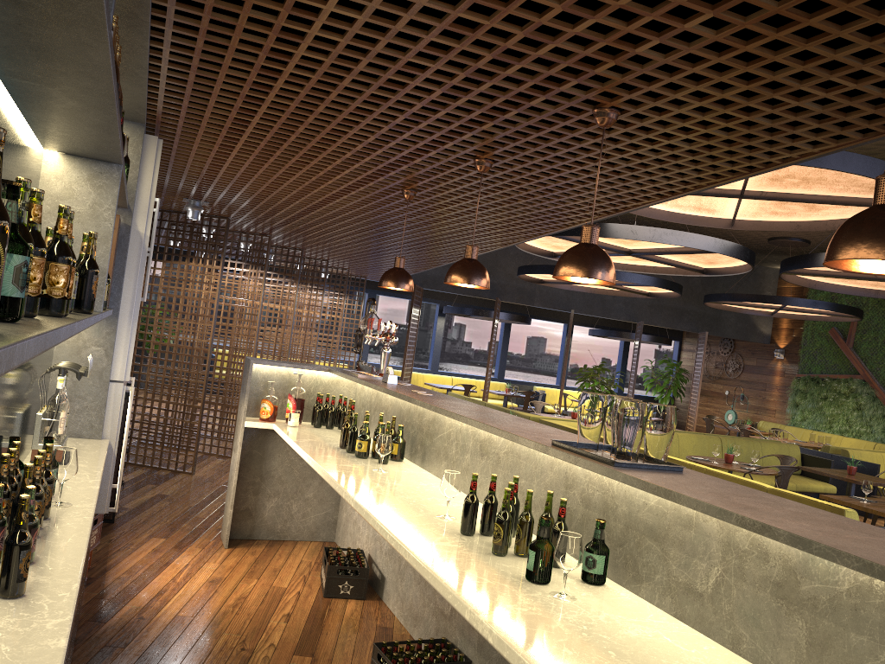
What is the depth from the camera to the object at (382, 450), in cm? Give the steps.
Edge pixels: (384, 432), (382, 473)
Real span across the view ≈ 23.0 cm
Span in the image = √((384 − 382)² + (473 − 432)²) = 41 px
Focal length ≈ 770 px
Depth = focal length × real span / span in the image = 770 × 23.0 / 41 = 432.0 cm
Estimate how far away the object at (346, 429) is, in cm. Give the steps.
Edge pixels: (349, 411), (342, 448)
Real span across the view ≈ 24.8 cm
Span in the image = √((349 − 342)² + (448 − 411)²) = 38 px
Depth = focal length × real span / span in the image = 770 × 24.8 / 38 = 502.5 cm
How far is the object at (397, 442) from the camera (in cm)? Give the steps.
Edge pixels: (401, 424), (396, 461)
Real span across the view ≈ 23.1 cm
Span in the image = √((401 − 396)² + (461 − 424)²) = 37 px
Depth = focal length × real span / span in the image = 770 × 23.1 / 37 = 480.7 cm
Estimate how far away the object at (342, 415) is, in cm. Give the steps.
Edge pixels: (346, 397), (339, 430)
Real span across the view ≈ 26.2 cm
Span in the image = √((346 − 339)² + (430 − 397)²) = 34 px
Depth = focal length × real span / span in the image = 770 × 26.2 / 34 = 593.4 cm
